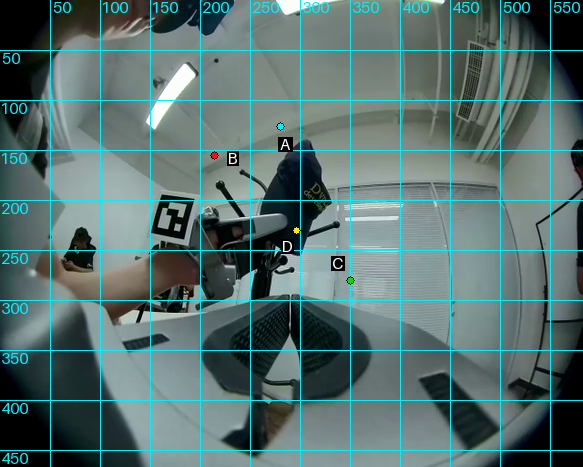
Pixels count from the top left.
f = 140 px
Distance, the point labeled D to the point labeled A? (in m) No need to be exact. Best guess: 2.3 m.
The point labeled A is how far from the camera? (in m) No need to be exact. It's roughly 1.9 m from the lens.
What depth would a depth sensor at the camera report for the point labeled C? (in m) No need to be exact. 1.2 m from the camera.
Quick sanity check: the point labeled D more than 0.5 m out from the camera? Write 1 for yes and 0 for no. 0
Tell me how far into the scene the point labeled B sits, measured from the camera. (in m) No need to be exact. It's 2.4 m away.
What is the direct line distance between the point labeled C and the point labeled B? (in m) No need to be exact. That's roughly 3.2 m.
